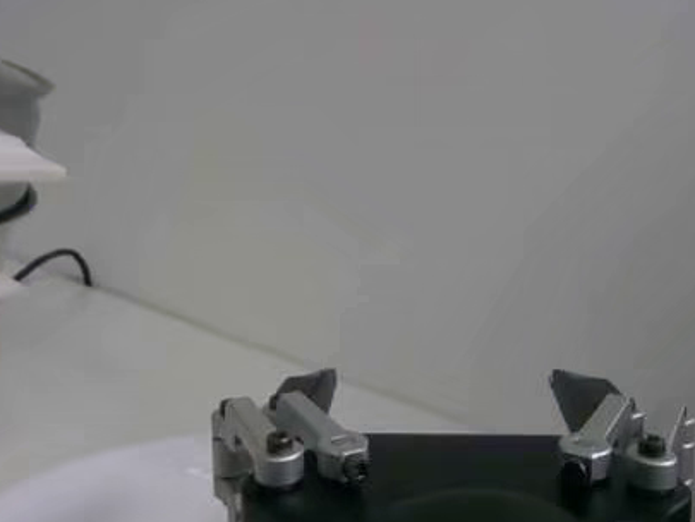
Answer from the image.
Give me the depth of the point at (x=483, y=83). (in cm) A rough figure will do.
51
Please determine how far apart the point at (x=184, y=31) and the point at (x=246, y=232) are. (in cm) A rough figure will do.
21
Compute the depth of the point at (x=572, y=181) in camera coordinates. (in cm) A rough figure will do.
50
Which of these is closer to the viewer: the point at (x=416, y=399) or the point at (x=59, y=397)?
point at (x=59, y=397)
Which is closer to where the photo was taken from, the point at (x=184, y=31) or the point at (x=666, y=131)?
point at (x=666, y=131)
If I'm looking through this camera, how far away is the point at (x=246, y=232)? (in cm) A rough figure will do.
60
